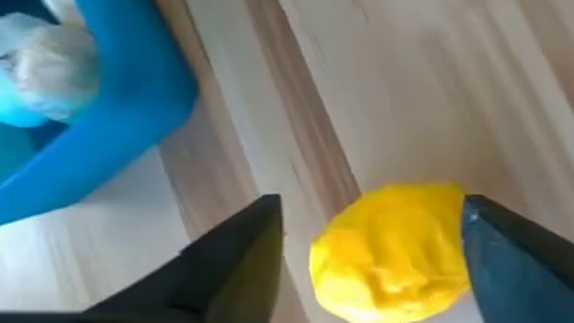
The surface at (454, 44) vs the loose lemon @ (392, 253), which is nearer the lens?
loose lemon @ (392, 253)
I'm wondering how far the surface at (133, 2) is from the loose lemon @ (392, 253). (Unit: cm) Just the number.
15.7
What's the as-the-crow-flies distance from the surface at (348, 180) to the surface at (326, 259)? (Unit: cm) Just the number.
4.7
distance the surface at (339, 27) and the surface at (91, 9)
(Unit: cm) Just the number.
9.7
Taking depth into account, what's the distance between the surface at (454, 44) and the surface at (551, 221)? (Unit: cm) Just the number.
7.7
